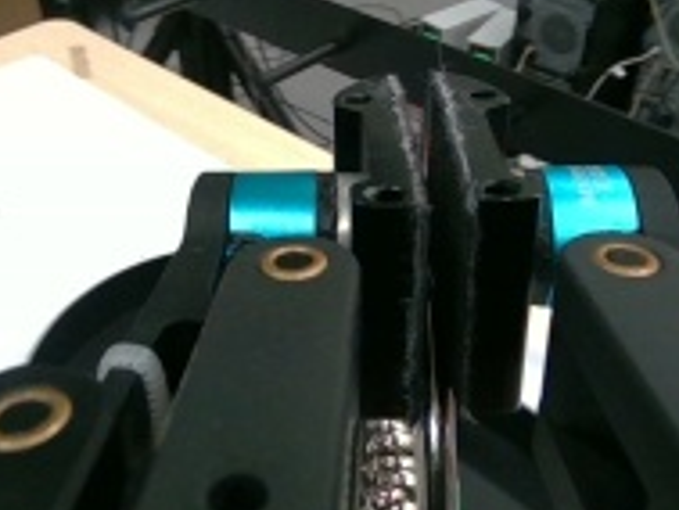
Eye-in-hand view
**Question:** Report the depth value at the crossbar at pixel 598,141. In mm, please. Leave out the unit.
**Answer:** 217

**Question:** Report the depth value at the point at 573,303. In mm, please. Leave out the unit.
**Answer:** 74

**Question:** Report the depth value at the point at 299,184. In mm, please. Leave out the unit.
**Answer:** 97

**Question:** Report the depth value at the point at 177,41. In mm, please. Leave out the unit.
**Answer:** 1482

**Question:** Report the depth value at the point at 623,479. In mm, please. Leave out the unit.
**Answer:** 72

